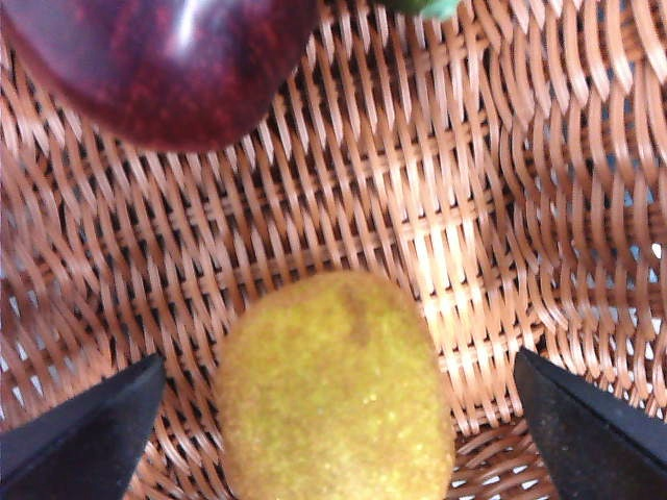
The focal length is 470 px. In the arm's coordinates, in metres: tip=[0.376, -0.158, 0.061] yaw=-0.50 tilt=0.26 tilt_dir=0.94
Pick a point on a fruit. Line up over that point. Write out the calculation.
Fruit: at (334, 391)
Going straight down, the gripper lands at: (345, 363)
Gap right in the image ≈ -0.004 m
Gap up in the image ≈ 0.000 m
Image right, in the arm's axes = (cos(yaw), sin(yaw)) = (cos(-0.50), sin(-0.50)) = (0.878, -0.479)
Image up, in the arm's axes = (-sin(yaw), cos(yaw)) = (0.479, 0.878)
Move = gap right * image right + gap up * image up = -0.004 * (0.878, -0.479) + 0.000 * (0.479, 0.878) = (-0.004, 0.002) m
New position = tip + move = (0.376, -0.158) + (-0.004, 0.002) = (0.372, -0.156) m
Distance to move = sqrt((-0.004)^2 + 0.002^2) = 0.004 m
Lined up before the move (within 0.02 m)? 0.004 < 0.02, so yes
